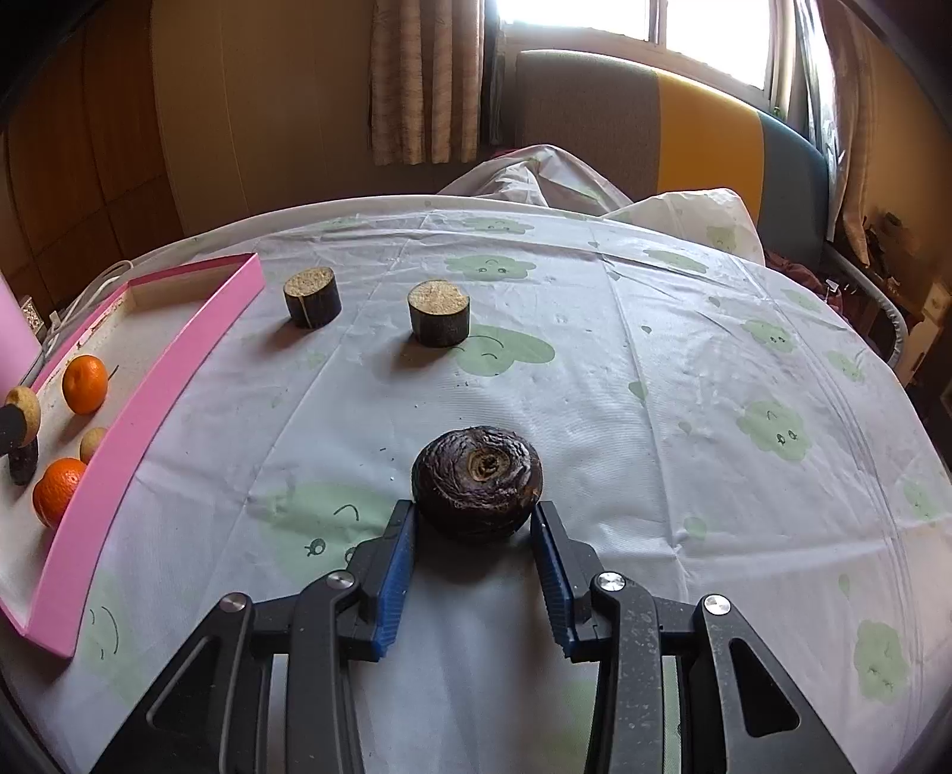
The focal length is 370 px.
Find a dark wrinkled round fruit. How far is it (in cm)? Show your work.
Pixel: (477, 479)
Edges: (413, 495), (542, 474)
Apparent size = √((542 − 413)² + (495 − 474)²) = 131 px
True size ≈ 4.2 cm
Depth = focal length × true size ÷ apparent size = 370 × 4.2 ÷ 131 = 11.9 cm
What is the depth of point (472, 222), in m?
0.324
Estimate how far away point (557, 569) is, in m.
0.084
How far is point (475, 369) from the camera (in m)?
0.182
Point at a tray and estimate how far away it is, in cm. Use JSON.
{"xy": [203, 294], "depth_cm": 24.0}
